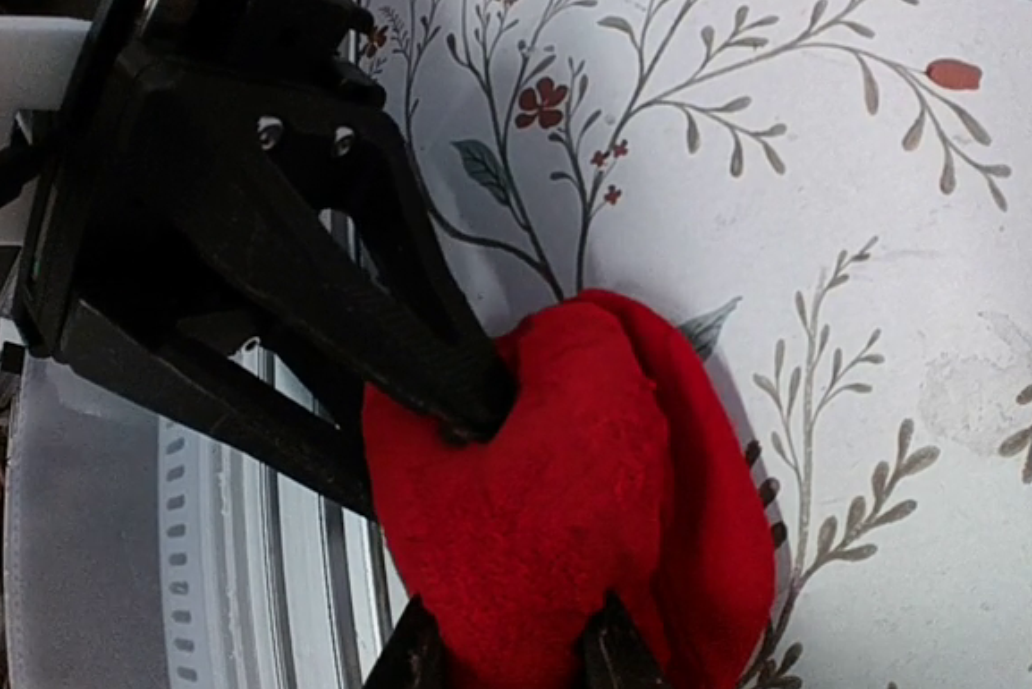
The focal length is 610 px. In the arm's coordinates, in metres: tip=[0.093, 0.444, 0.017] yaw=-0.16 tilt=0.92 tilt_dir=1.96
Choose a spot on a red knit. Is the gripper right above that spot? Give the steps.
Red knit: pixel (610, 485)
Spot straight below the gripper: (517, 615)
Error right in the image ~ 0.023 m
Error up in the image ~ 0.022 m
Image right, in the arm's axes = (cos(yaw), sin(yaw)) = (cos(-0.16), sin(-0.16)) = (0.987, -0.159)
Image up, in the arm's axes = (-sin(yaw), cos(yaw)) = (0.159, 0.987)
Move = error right * image right + error up * image up = 0.023 * (0.987, -0.159) + 0.022 * (0.159, 0.987) = (0.026, 0.018) m
Target = tip + move = (0.093, 0.444) + (0.026, 0.018) = (0.119, 0.462) m
Distance to move = sqrt(0.026**2 + 0.018**2) = 0.032 m
Lined up (within 0.02 m)? 0.032 >= 0.02, so no
